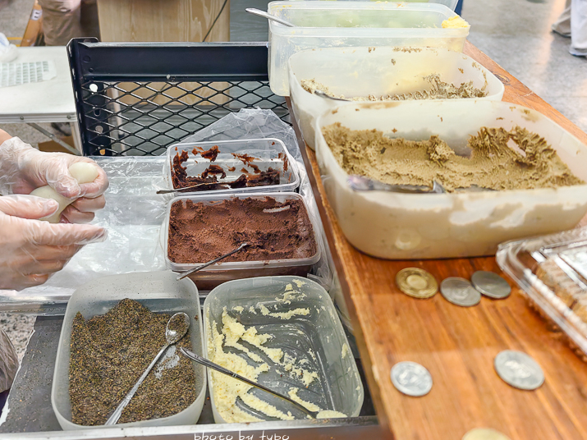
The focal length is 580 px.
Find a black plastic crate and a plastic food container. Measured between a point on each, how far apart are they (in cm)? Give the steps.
Black plastic crate: pixel (162, 90), depth: about 88.8 cm
Plastic food container: pixel (458, 208), depth: about 46.6 cm
Difference in the image plane: about 32.9 cm
Depth difference = 88.8 - 46.6 = 42.2 cm
Distance = sqrt(difference in the image plane^2 + depth difference^2) = sqrt(32.9^2 + 42.2^2) = 53.5 cm
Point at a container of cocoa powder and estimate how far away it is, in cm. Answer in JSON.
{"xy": [236, 226], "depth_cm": 80.5}
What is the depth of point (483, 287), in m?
0.478
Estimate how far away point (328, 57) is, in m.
0.693
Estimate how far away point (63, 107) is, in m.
1.275
